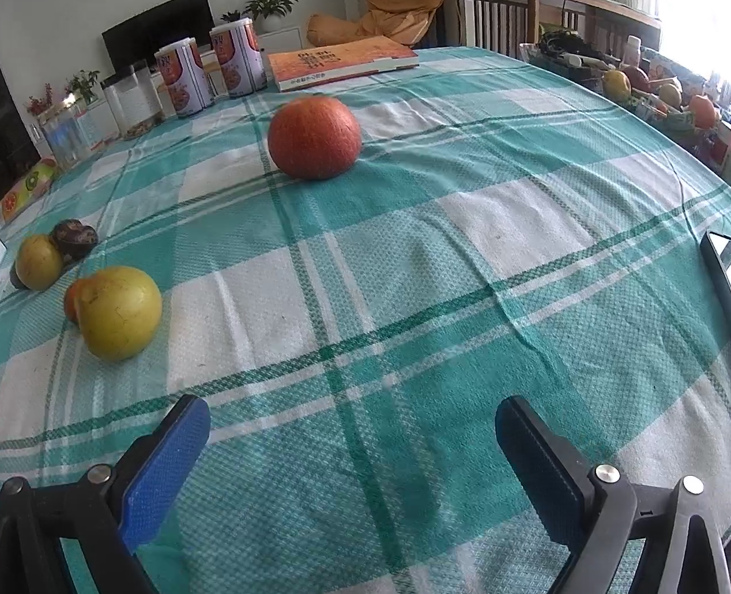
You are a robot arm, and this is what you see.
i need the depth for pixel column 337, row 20 It's 1585 millimeters away.
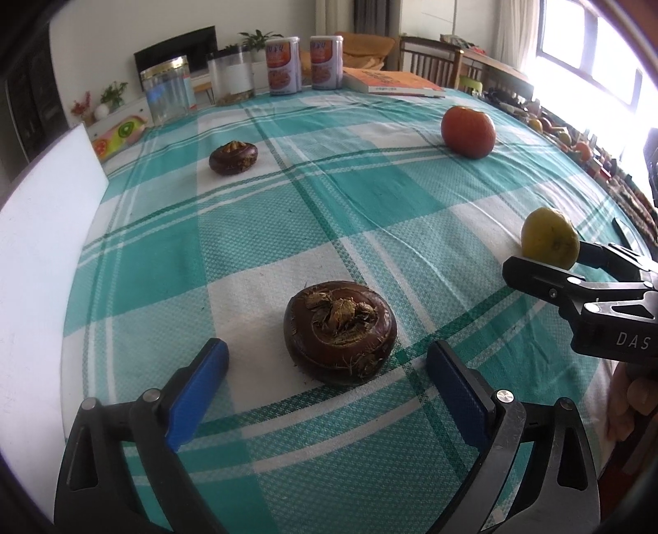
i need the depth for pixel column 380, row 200 It's 178 millimeters away.
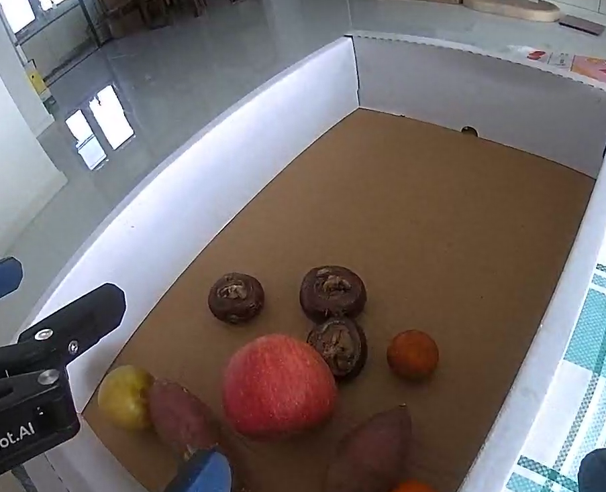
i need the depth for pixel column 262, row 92 It's 359 millimeters away.
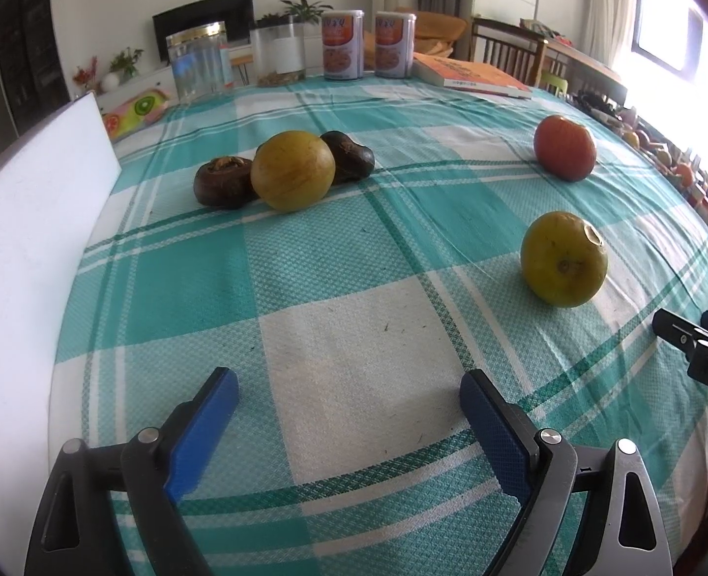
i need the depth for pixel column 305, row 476 It's 91 millimeters away.
